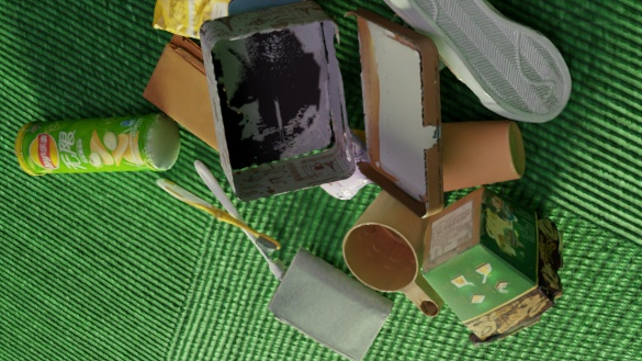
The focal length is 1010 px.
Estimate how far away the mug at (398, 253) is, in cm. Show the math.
Opposite edges: (347, 232), (442, 303)
True size ≈ 12.7 cm
Apparent size = √((442 − 347)² + (303 − 232)²) = 119 px
Depth = focal length × true size ÷ apparent size = 1010 × 12.7 ÷ 119 = 107.8 cm
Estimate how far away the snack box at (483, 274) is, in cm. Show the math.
Opposite edges: (483, 187), (483, 342)
True size ≈ 15.6 cm
Apparent size = 342 − 187 = 155 px
Depth = focal length × true size ÷ apparent size = 1010 × 15.6 ÷ 155 = 101.7 cm
